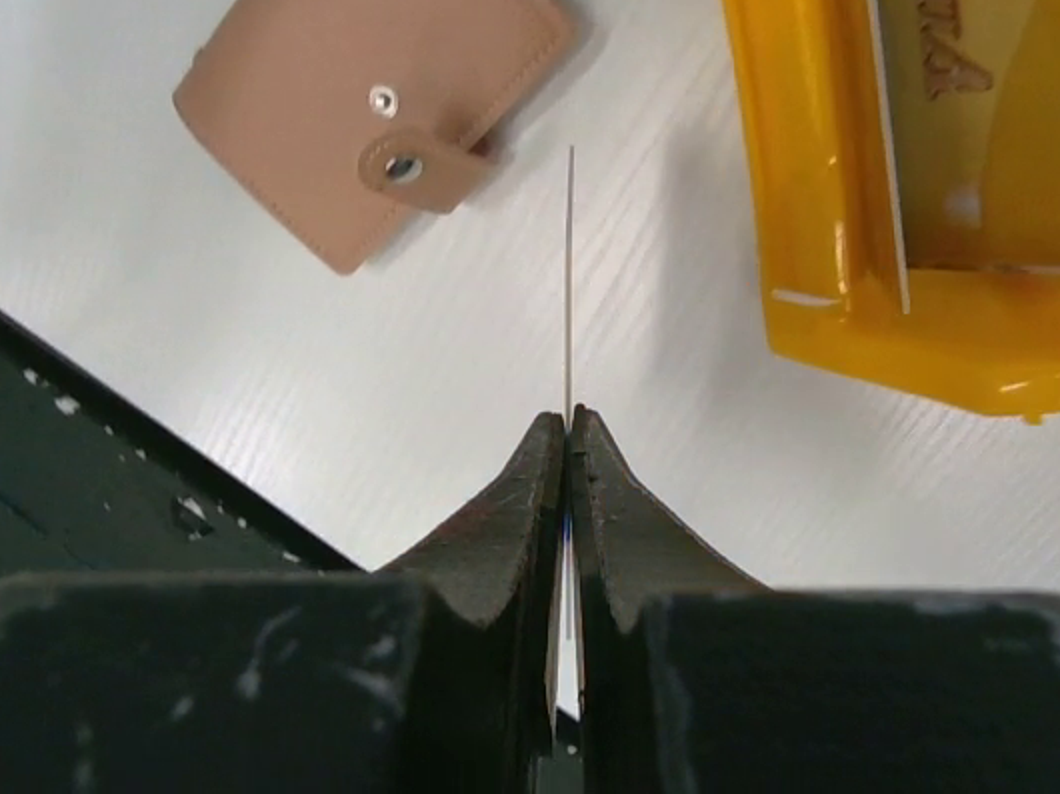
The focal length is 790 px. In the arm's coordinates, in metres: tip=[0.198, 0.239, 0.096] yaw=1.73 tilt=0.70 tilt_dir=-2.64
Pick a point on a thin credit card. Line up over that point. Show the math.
Thin credit card: at (567, 263)
Going straight down, the gripper lands at: (653, 328)
Offset right in the image: about -0.025 m
Offset up in the image: about 0.018 m
Image right, in the arm's axes = (cos(yaw), sin(yaw)) = (cos(1.73), sin(1.73)) = (-0.159, 0.987)
Image up, in the arm's axes = (-sin(yaw), cos(yaw)) = (-0.987, -0.159)
Move = offset right * image right + offset up * image up = -0.025 * (-0.159, 0.987) + 0.018 * (-0.987, -0.159) = (-0.014, -0.028) m
New position = tip + move = (0.198, 0.239) + (-0.014, -0.028) = (0.184, 0.211) m
Distance to move = sqrt((-0.014)^2 + (-0.028)^2) = 0.031 m
Lined up before moving (within 0.02 m)? 0.031 >= 0.02, so no
